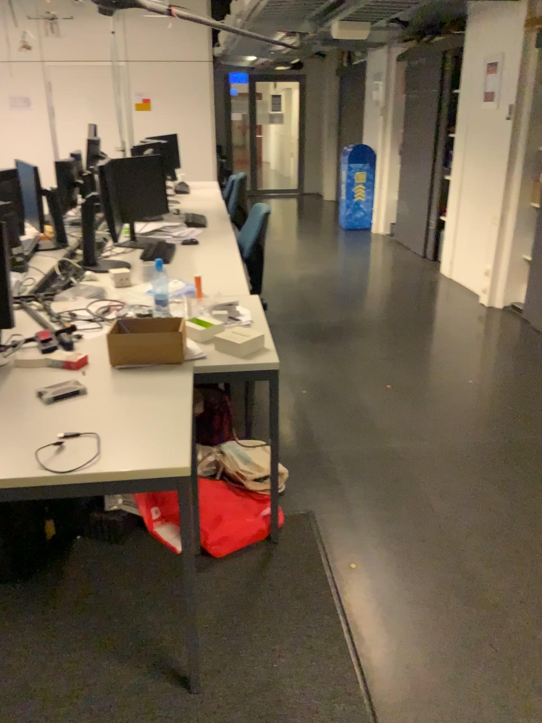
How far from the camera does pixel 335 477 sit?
2.64 metres

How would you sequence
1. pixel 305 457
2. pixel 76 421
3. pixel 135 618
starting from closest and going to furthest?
pixel 76 421 < pixel 135 618 < pixel 305 457

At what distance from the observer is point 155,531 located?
2.21 m

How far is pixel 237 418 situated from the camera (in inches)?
122

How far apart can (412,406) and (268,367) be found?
152 cm

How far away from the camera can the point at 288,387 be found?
3.52m

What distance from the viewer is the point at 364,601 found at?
1958 millimetres

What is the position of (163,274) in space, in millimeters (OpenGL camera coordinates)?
(-508, 381, -2896)

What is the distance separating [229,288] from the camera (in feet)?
9.47

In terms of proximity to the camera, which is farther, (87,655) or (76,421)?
(87,655)

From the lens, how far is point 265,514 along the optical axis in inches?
88.5

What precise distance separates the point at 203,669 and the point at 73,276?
2014 mm

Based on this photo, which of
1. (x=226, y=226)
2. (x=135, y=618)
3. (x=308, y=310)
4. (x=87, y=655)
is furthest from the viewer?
(x=308, y=310)

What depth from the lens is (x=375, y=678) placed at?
1700 millimetres

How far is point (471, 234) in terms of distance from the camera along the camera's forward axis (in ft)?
16.3

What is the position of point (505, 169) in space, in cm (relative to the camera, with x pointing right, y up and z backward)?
(175, 137, -449)

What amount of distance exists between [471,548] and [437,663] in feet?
1.83

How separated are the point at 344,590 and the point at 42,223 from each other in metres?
2.53

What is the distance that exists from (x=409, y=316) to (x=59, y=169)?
9.02ft

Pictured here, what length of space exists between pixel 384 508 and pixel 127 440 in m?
1.31

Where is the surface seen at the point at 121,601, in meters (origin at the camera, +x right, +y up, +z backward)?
(-0.48, -0.80, -1.96)

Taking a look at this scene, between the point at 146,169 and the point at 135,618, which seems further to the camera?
the point at 146,169

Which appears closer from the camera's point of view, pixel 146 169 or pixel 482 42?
pixel 146 169
